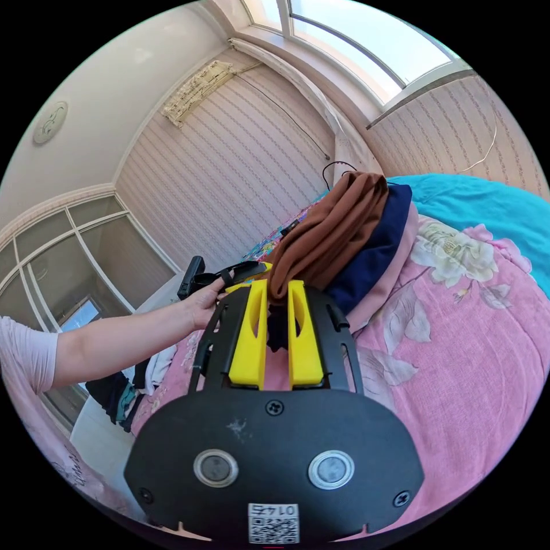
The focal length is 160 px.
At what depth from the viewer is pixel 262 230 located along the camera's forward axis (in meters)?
1.66

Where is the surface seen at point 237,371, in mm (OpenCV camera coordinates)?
(-16, 40, 59)

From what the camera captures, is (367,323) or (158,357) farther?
(158,357)

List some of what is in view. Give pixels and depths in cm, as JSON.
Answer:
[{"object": "brown pants", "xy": [338, 229], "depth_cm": 13.4}, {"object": "folded navy garment", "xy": [372, 258], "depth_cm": 16.0}]

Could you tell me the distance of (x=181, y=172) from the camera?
1.42 meters

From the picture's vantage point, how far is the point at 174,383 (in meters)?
0.47

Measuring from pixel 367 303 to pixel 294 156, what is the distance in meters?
1.60

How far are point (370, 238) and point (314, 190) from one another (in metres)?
1.50

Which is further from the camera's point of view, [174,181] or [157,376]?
[174,181]

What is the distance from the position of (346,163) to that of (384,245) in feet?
4.47

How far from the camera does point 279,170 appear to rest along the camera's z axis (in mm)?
1364

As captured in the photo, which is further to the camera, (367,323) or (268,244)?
(268,244)

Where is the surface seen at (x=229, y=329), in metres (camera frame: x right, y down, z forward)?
(-0.023, 0.028, 0.077)

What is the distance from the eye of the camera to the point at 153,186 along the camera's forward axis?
1489 mm

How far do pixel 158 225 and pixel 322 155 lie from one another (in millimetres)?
2058

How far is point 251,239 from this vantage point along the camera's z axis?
1721mm

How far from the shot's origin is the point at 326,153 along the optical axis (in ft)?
3.95

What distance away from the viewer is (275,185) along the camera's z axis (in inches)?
56.50
